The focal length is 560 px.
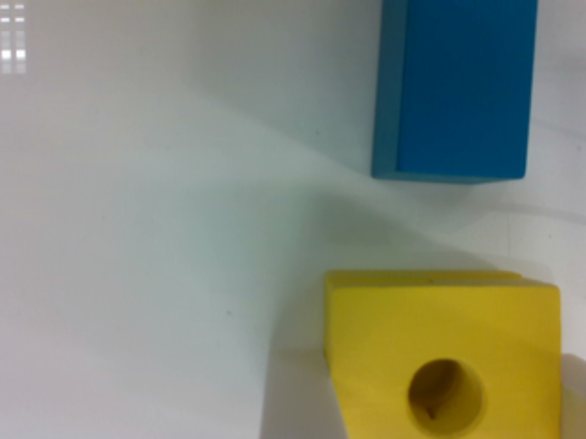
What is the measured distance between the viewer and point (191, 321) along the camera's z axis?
0.501ft

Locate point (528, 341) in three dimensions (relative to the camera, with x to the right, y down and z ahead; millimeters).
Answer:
(52, 27, 126)

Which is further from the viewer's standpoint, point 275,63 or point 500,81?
point 275,63

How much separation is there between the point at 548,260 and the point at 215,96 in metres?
0.101

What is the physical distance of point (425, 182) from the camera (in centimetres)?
14.9

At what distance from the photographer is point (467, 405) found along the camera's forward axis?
0.433 feet

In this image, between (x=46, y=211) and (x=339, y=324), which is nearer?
(x=339, y=324)

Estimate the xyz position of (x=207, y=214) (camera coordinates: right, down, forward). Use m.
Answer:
(-0.023, -0.001, 0.152)

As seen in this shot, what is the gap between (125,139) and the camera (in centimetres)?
15.0

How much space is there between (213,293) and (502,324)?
73mm

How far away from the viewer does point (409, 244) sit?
0.504 ft

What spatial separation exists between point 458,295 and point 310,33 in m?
0.078

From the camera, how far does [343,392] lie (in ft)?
0.413

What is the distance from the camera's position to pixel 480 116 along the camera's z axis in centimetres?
12.6

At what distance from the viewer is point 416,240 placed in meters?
0.154

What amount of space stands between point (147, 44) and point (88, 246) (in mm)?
56

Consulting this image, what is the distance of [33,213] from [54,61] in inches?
1.59

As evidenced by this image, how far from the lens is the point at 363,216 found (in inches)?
6.02

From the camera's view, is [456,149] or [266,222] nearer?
[456,149]

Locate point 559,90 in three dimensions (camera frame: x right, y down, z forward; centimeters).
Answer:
(7.2, -3.5, 15.3)

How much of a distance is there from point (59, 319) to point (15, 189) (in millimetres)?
36
